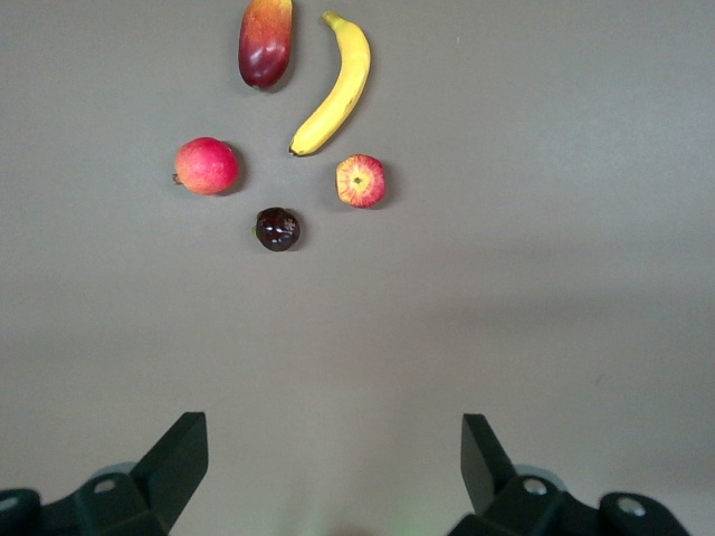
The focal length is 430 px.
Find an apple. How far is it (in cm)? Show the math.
Pixel: (360, 182)
Endpoints: (358, 154), (363, 207)
Size in the image = √((363 − 358)² + (207 − 154)²) = 53 px
Real size ≈ 6.8 cm
Distance = focal length × real size / size in the image = 430 × 6.8 / 53 = 55.2 cm
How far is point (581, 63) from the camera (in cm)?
57.2
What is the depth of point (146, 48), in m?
0.598
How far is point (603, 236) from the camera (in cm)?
60.6
